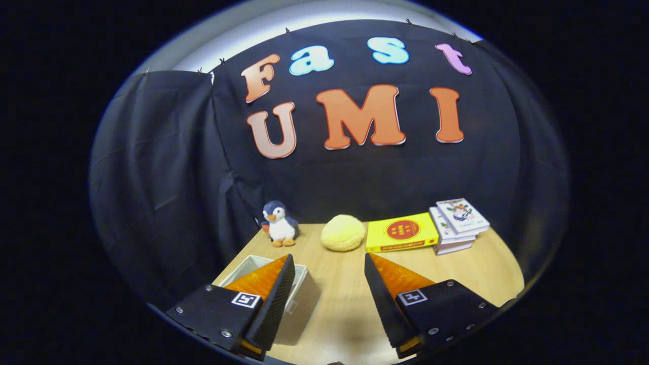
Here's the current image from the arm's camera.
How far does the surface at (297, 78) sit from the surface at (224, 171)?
I'd say 76.0 centimetres.
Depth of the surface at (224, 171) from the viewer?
About 90.5 centimetres from the camera.
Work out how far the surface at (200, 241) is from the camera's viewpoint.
I'd say 68.8 centimetres.
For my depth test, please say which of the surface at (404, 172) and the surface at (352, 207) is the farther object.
The surface at (352, 207) lies farther out.
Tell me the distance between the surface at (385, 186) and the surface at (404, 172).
That's roughly 11.8 centimetres.
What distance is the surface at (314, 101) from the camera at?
Depth: 65.8 centimetres.
